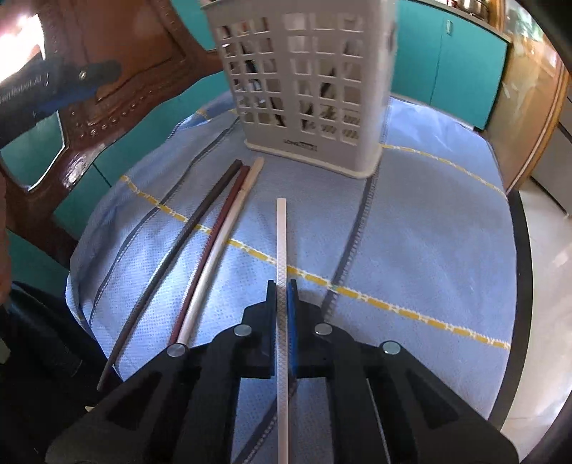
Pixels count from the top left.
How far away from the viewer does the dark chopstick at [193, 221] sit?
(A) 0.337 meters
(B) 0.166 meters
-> (B)
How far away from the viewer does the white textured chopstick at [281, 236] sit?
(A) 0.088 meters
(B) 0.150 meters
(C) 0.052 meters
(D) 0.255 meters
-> (B)
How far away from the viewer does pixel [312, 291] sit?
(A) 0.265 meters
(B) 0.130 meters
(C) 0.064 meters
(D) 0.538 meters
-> (B)
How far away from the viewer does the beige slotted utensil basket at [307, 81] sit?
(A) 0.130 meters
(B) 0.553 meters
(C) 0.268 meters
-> (A)
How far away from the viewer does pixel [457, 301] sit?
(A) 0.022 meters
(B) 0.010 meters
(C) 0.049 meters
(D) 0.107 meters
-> (D)
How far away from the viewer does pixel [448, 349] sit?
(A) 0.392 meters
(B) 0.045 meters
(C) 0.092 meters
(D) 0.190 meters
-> (C)
